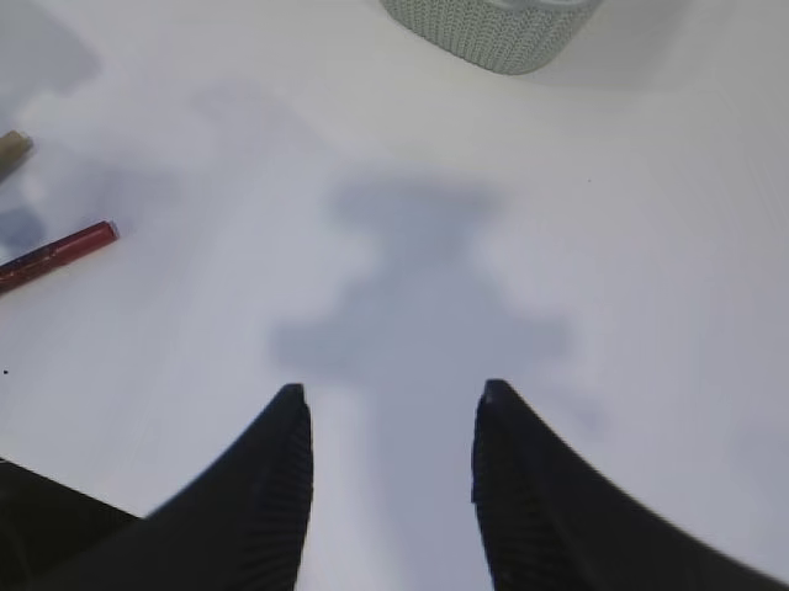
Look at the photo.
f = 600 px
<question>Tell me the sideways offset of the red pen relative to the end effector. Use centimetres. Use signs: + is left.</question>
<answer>18</answer>
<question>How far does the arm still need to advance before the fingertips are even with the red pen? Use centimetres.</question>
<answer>22</answer>
